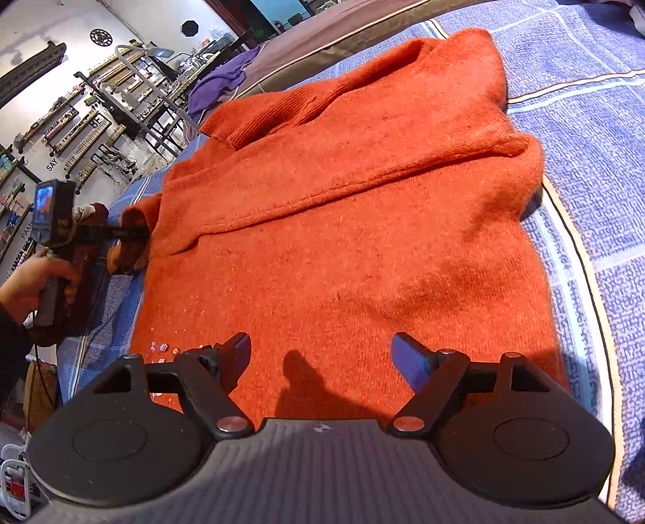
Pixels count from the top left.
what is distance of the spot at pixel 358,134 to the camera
25.2 cm
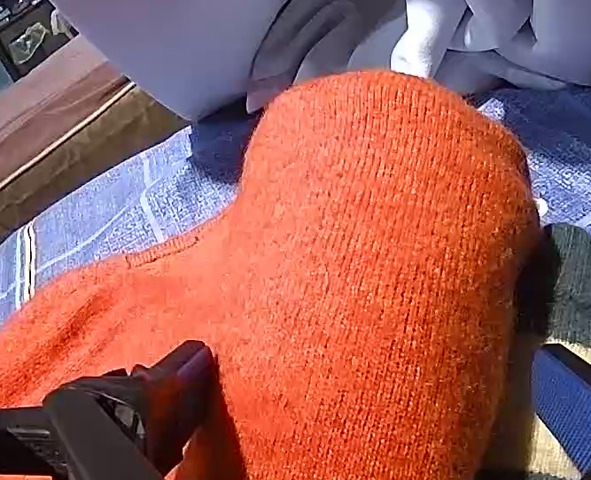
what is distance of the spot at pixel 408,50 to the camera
42.4 cm
